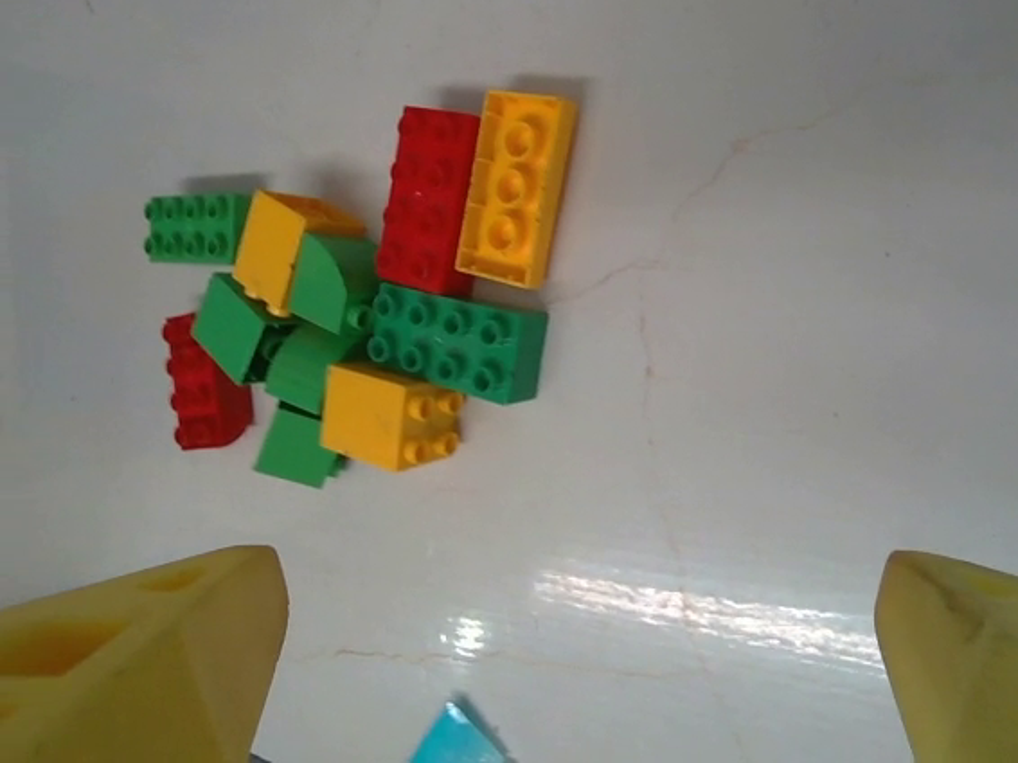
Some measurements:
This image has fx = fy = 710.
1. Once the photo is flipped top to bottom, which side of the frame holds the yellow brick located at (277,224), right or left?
left
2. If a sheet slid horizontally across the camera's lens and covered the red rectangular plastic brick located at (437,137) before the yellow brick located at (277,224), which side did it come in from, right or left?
right
